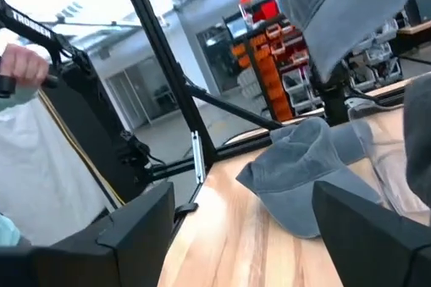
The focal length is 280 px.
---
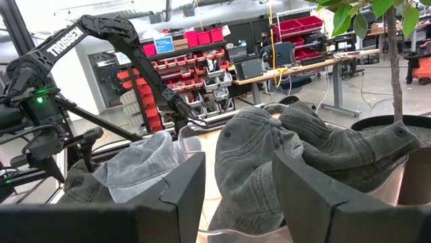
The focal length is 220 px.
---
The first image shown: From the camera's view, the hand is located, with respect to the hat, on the left.
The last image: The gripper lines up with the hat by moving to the left.
